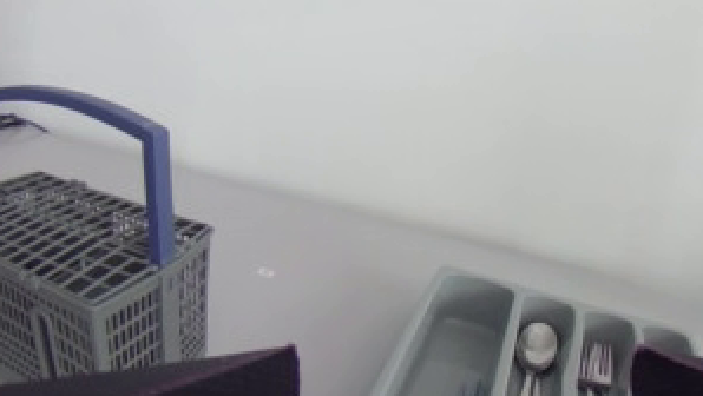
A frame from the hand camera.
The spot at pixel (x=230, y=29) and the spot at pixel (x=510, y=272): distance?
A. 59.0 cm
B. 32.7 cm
A
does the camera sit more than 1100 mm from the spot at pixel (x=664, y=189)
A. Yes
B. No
B
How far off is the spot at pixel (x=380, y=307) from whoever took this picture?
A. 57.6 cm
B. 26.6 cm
A
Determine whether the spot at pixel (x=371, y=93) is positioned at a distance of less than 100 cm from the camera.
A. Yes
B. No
A
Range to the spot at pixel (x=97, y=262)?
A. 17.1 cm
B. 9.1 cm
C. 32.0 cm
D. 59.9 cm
C
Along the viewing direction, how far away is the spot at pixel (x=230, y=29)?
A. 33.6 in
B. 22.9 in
A
